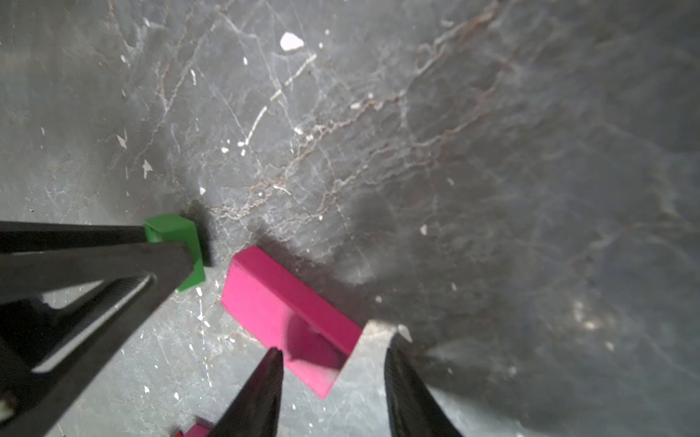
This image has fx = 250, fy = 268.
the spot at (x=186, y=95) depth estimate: 11.1 centimeters
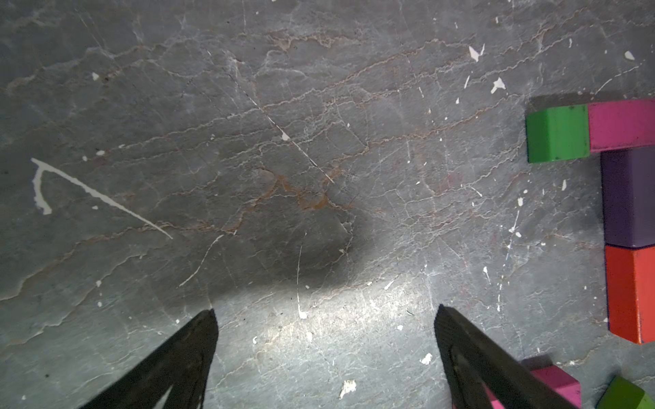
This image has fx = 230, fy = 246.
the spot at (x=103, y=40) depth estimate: 11.1 centimeters
